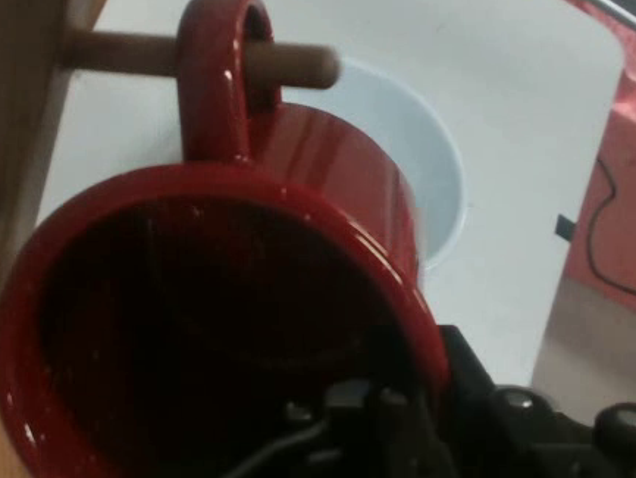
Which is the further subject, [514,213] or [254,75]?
[514,213]

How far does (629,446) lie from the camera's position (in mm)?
141

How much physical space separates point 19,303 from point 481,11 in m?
0.553

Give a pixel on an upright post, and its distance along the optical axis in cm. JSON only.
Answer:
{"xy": [18, 75], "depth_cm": 19.7}

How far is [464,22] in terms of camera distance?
0.650 metres

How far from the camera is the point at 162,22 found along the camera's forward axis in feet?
1.810

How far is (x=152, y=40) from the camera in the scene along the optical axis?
0.195 m

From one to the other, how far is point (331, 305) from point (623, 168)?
978 millimetres

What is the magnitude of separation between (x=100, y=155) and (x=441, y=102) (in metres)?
0.239

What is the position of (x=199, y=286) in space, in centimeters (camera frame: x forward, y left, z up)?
(22.1, 3.0, -1.2)

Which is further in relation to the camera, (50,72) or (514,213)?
(514,213)

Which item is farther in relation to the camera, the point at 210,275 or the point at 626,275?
the point at 626,275

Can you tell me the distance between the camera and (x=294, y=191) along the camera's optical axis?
0.154 meters

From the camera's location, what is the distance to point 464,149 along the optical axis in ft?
1.956

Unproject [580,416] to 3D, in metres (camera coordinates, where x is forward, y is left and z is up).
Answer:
(1.232, -0.352, -0.239)

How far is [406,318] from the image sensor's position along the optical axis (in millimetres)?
157

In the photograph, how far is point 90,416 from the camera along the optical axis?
7.71 inches

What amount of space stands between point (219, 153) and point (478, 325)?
39.6 centimetres
